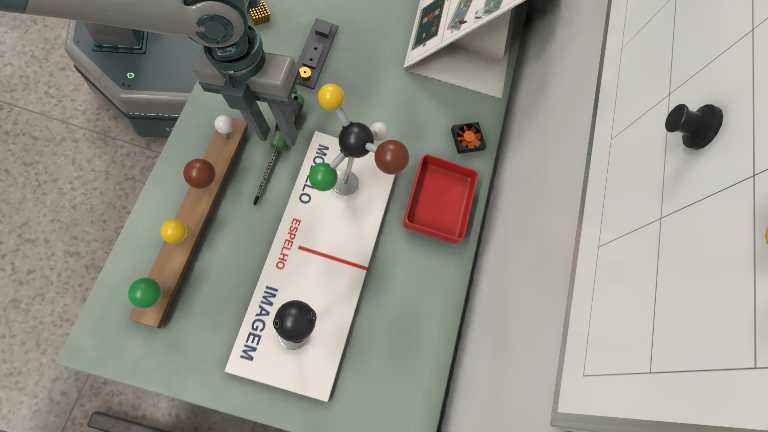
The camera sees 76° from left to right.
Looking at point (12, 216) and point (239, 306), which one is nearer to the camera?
point (239, 306)

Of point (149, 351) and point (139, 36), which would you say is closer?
point (149, 351)

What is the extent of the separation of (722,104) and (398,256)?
1.707ft

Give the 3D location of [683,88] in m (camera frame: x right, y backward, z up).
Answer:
(0.233, -0.386, 0.099)

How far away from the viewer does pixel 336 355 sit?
28.11 inches

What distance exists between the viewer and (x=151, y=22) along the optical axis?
0.51 metres

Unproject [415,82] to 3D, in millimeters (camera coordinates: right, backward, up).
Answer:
(58, -907, 245)

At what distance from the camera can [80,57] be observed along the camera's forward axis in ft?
4.56

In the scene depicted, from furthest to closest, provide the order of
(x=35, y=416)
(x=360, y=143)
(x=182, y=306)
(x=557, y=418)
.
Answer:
1. (x=35, y=416)
2. (x=182, y=306)
3. (x=360, y=143)
4. (x=557, y=418)

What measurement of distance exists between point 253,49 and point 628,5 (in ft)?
1.40

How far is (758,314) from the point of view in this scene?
10.09 inches

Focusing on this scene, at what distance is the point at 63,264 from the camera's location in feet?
4.74

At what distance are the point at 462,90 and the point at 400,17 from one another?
18.9cm

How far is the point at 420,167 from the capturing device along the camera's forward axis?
0.82 metres

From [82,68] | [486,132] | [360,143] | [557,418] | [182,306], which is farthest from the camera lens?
[82,68]

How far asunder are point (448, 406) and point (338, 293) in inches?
9.21

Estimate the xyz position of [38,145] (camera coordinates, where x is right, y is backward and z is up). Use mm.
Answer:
(-1079, -1545, 220)

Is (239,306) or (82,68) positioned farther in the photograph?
(82,68)

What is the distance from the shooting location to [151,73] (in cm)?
140.8

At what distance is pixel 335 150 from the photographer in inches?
32.29

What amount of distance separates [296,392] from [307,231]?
0.23 m

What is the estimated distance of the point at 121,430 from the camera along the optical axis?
1291 millimetres

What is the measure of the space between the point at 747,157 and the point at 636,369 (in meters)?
0.15
